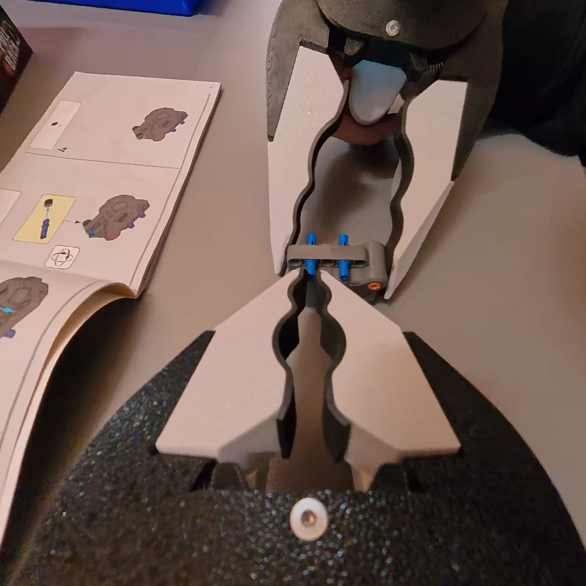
If I'm looking through this camera, how far away is the spot at pixel x=518, y=220? [inches] Number only.
8.0
Tell me how far into the scene the spot at pixel x=146, y=37 sits, measured from the camera. [inches] Number only.
12.2
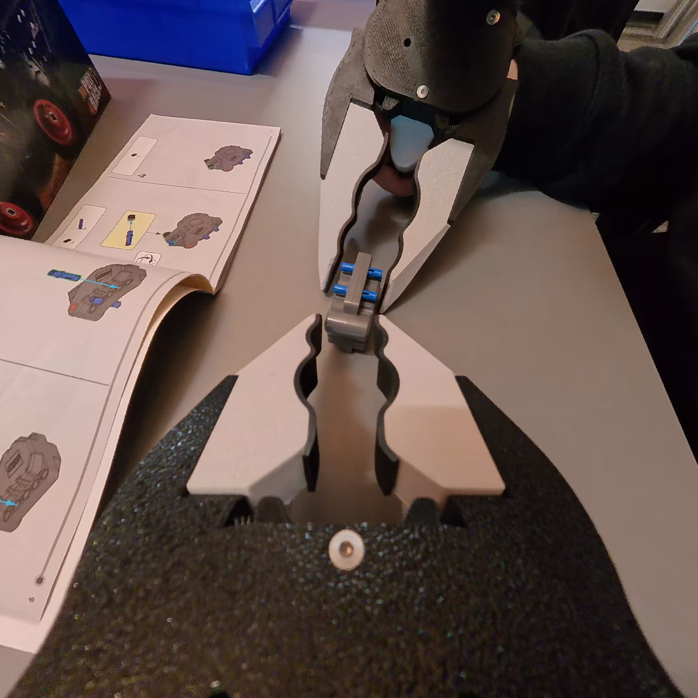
If I'm looking through this camera, how far away is the spot at pixel x=431, y=170? [inches] Number only.
6.4
Tell me how far into the scene the spot at pixel x=279, y=141 sits, measured from the camera. [inches] Number only.
10.9
